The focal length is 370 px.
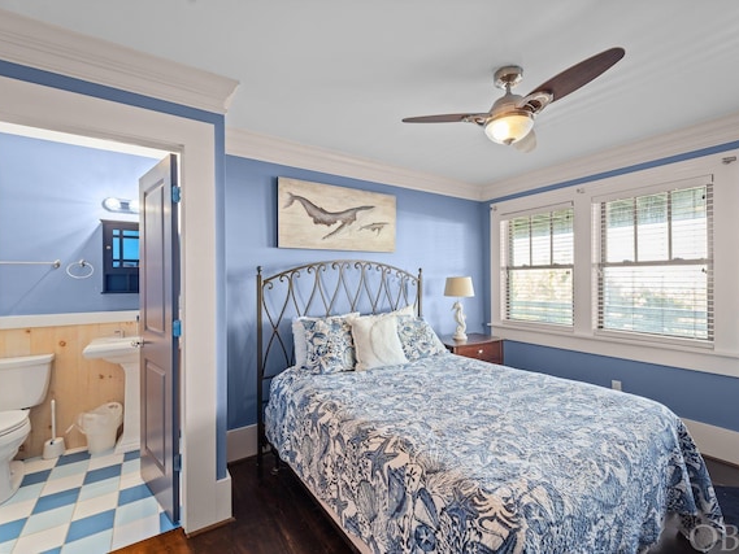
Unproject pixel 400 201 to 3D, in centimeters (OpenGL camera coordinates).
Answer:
(33, 78, -383)

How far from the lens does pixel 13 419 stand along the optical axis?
8.06 feet

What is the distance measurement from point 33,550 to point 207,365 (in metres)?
1.18

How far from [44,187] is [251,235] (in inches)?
63.8

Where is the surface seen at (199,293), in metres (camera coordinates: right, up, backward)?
(-0.93, -0.09, -2.08)

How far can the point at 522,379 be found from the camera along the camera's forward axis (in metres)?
2.43

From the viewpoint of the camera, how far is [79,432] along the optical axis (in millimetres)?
3006

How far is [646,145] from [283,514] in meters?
3.76

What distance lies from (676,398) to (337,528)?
9.16 feet

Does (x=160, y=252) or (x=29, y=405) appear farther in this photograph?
(x=29, y=405)

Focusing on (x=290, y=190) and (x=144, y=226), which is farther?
(x=290, y=190)

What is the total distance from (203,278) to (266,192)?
46.7 inches

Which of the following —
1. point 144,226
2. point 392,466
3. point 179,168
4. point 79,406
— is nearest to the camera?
point 392,466

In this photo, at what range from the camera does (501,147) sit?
308 cm

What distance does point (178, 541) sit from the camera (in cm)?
199

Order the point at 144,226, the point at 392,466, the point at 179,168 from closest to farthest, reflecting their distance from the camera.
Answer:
the point at 392,466 < the point at 179,168 < the point at 144,226

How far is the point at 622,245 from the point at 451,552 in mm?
3081

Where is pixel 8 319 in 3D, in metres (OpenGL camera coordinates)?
(-2.63, -0.31, -2.82)

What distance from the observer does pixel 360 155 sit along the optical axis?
3338mm

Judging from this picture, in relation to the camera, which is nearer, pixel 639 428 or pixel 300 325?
pixel 639 428

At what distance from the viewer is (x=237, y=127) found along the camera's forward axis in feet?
9.17

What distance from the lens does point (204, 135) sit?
6.90 ft

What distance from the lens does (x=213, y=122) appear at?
7.04ft
